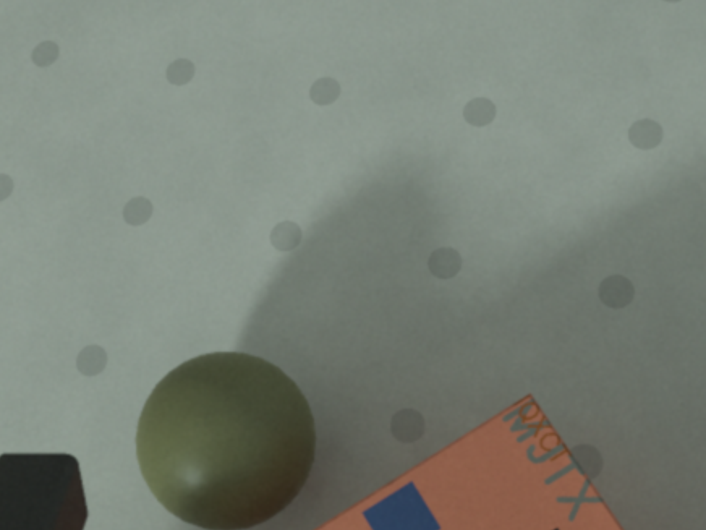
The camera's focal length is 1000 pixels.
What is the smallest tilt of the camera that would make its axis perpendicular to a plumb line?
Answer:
67 deg.
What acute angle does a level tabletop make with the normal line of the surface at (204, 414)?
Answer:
82 deg.
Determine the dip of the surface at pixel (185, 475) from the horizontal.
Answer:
34 deg.
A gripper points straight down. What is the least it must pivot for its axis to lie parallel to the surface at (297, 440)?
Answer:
23 deg.
